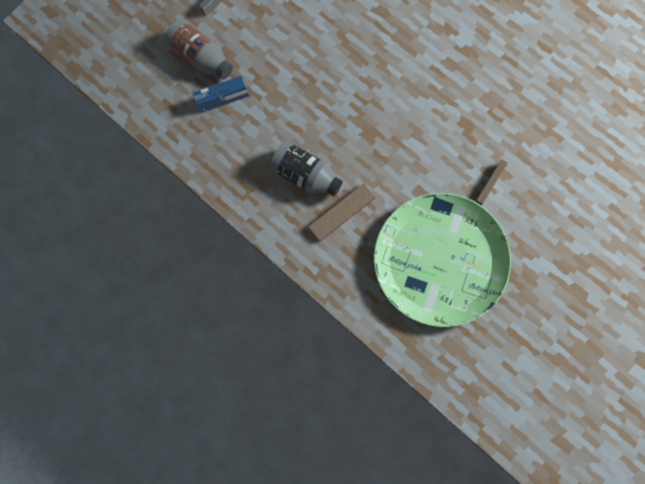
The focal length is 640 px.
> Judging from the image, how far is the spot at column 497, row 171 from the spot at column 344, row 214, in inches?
10.2
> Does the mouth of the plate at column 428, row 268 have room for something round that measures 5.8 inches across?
Yes
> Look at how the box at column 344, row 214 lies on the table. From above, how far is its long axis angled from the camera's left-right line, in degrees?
38
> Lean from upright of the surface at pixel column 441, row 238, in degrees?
90
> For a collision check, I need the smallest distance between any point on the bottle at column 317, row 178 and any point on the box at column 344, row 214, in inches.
0.5
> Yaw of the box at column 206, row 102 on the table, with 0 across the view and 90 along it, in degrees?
19
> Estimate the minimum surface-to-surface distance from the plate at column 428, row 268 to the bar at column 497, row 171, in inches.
0.4
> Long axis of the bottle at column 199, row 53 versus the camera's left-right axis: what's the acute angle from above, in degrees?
39
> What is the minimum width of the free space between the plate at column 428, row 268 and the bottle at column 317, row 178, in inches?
3.7
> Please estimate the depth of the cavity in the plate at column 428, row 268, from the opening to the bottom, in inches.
0.8
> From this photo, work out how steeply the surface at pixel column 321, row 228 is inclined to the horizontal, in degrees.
1
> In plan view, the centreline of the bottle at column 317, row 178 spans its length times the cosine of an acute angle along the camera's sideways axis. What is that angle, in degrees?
31
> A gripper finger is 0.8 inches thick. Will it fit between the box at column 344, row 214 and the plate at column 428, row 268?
Yes
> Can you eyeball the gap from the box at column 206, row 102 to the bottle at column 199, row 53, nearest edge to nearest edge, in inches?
0.5
